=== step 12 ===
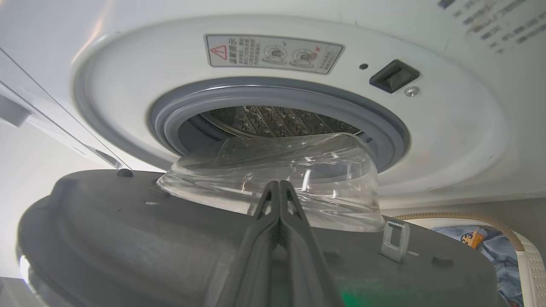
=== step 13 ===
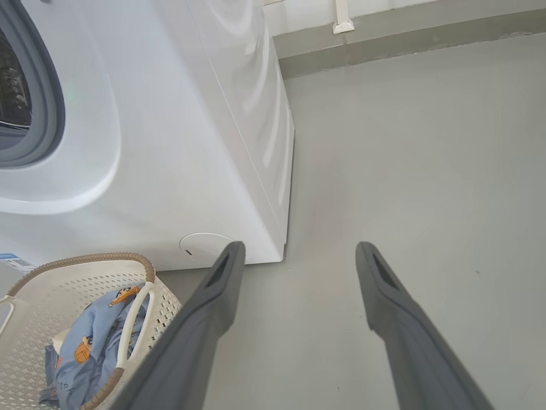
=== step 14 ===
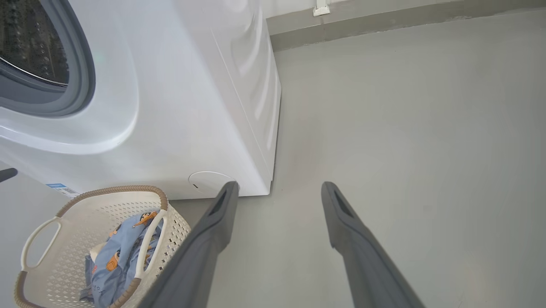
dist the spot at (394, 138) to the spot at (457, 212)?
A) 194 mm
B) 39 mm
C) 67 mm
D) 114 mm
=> A
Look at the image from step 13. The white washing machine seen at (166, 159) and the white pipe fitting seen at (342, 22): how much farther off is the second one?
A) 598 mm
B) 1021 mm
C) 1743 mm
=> A
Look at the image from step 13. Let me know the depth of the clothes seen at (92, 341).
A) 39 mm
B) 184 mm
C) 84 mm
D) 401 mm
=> D
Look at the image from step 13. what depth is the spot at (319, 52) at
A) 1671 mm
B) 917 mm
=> B
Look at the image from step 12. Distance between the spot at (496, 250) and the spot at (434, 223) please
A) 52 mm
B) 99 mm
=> B
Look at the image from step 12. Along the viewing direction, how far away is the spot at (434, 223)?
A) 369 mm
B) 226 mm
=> A
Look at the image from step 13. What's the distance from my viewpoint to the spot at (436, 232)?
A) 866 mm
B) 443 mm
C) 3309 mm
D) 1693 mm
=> B
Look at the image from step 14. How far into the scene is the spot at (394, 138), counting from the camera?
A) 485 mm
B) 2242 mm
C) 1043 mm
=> A
